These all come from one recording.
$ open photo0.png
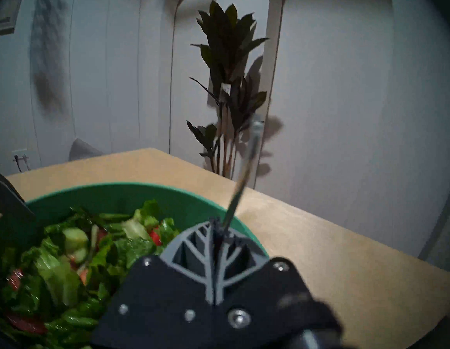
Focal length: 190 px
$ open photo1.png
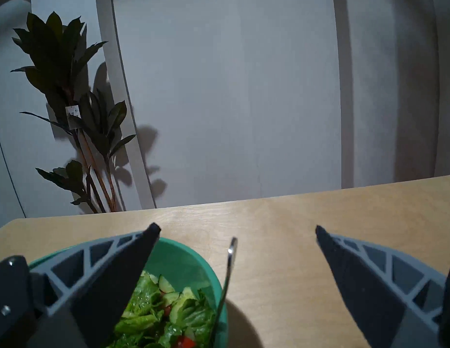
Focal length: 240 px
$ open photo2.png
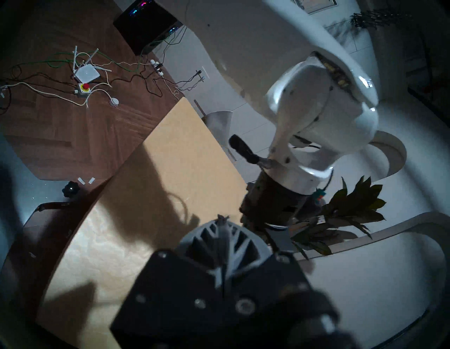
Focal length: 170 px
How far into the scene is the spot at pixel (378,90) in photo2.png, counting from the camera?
1.92m
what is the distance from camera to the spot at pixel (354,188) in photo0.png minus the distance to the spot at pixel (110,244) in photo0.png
1.09m
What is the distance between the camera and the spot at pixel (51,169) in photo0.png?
0.41m
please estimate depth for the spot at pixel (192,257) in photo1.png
0.20m
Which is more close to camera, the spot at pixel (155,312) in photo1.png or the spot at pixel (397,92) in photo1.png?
the spot at pixel (155,312) in photo1.png
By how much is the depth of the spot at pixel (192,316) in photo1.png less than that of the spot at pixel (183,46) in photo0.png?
1.71m
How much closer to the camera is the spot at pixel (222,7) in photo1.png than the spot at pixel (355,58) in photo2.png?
0.42m
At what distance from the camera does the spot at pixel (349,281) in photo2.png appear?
1.19m
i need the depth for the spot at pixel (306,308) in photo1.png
0.22m
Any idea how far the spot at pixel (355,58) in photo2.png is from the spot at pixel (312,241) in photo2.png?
2.23m
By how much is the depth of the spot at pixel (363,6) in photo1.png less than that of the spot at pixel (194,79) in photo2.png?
0.91m
